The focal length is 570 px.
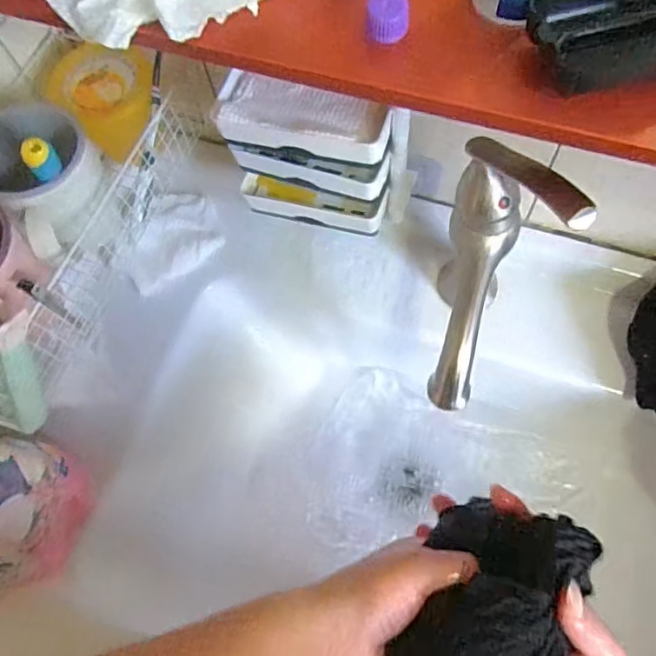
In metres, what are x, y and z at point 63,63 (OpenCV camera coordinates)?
(-0.214, -0.215, 0.453)

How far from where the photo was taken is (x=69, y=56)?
1.483 ft

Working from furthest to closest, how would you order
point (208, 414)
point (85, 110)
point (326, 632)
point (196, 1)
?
1. point (208, 414)
2. point (85, 110)
3. point (326, 632)
4. point (196, 1)

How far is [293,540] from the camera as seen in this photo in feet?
1.904

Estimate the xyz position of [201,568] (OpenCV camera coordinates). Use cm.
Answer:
(-11.7, 22.3, 55.4)

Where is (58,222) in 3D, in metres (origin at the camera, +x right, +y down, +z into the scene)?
(-0.197, -0.078, 0.418)

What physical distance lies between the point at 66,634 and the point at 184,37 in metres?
0.451

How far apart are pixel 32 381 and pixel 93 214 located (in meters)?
0.131

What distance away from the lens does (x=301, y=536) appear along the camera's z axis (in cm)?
58.2

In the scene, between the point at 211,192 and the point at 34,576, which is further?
the point at 211,192

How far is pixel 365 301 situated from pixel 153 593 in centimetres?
32.1

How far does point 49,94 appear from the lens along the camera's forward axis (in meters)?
0.461

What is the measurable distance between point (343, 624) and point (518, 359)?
331 millimetres

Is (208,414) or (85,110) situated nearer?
(85,110)

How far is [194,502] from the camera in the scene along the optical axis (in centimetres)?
55.7

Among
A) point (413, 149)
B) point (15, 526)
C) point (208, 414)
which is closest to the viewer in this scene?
point (15, 526)

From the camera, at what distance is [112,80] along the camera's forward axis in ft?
1.477

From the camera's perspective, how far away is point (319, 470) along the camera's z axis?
600mm

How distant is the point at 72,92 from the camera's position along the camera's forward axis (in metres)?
0.453

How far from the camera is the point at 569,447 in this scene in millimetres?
545

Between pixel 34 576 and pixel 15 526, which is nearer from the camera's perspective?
pixel 15 526

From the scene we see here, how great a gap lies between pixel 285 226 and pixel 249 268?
0.182 ft

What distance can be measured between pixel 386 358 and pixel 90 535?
0.977ft
